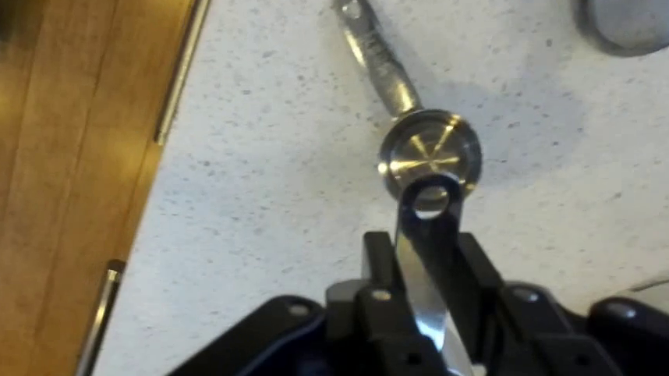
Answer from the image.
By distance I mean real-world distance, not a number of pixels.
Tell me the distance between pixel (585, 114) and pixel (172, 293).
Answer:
I'd say 10.9 inches.
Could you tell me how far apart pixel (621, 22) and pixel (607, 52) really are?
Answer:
My estimate is 0.7 inches.
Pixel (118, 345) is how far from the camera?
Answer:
About 15.4 inches.
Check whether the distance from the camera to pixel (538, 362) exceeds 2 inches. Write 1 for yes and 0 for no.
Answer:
1
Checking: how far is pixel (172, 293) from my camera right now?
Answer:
Around 14.7 inches.
